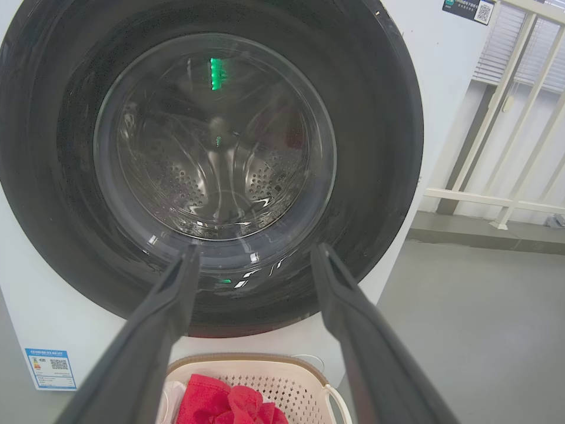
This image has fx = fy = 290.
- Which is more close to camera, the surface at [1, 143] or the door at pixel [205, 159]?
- the surface at [1, 143]
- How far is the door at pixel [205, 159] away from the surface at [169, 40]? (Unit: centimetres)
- around 15.9 centimeters
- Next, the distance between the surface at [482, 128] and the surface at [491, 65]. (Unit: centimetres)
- around 27.7 centimeters
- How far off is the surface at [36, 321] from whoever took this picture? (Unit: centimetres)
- around 41.9 centimeters
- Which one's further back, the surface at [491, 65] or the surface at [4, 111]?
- the surface at [491, 65]
